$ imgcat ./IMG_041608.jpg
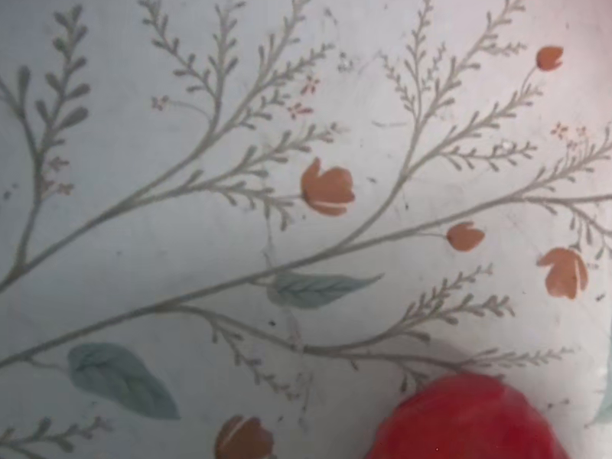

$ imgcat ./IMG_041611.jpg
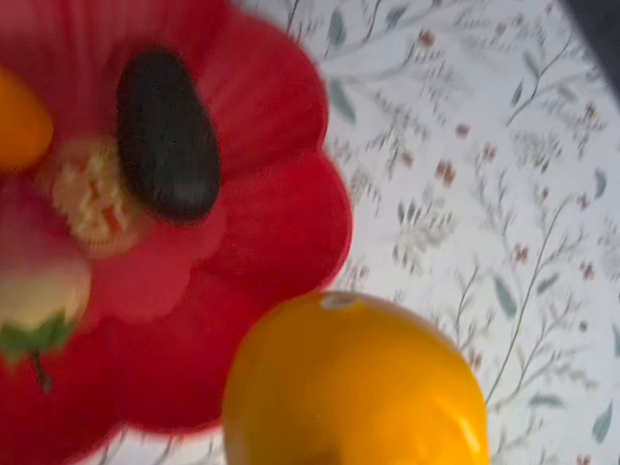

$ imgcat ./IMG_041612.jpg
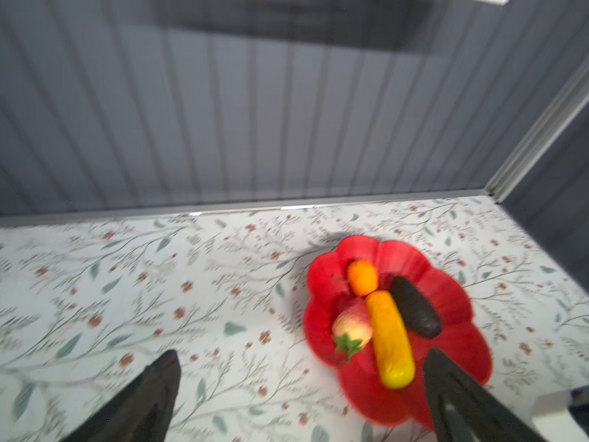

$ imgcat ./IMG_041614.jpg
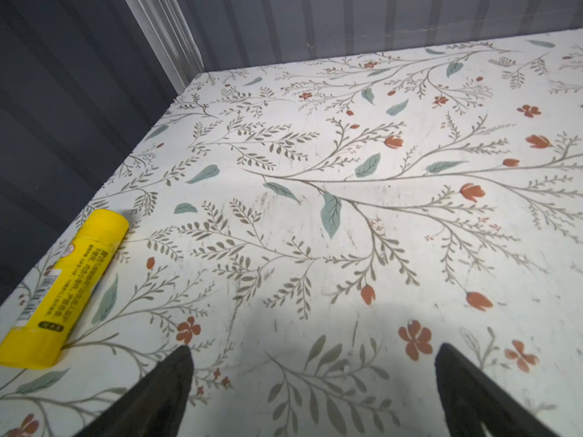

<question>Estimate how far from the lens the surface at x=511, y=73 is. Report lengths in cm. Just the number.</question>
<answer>22.6</answer>
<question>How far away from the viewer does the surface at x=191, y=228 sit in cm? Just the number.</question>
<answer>20.1</answer>
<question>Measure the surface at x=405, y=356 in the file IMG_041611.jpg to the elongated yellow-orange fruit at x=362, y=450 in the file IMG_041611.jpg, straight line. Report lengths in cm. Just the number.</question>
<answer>1.4</answer>
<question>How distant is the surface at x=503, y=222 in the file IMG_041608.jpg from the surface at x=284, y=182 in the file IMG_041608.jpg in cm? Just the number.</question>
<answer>4.8</answer>
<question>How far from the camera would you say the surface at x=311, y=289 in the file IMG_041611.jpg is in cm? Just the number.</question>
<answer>27.3</answer>
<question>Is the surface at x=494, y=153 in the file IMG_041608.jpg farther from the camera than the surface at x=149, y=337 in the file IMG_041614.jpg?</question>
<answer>nope</answer>
